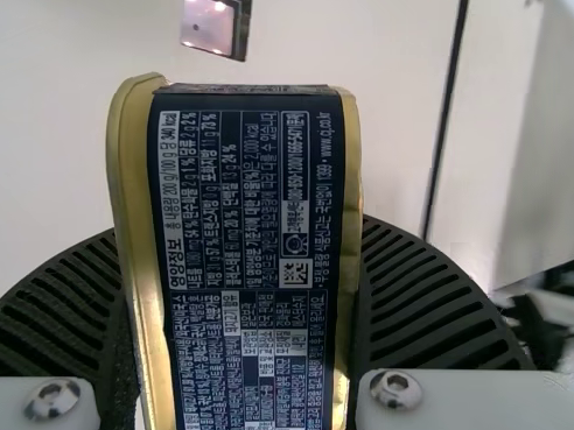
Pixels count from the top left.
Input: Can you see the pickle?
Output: nope
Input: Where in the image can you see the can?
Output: x=242, y=351
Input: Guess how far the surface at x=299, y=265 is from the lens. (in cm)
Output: 9.5
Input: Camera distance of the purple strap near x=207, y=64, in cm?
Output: not visible
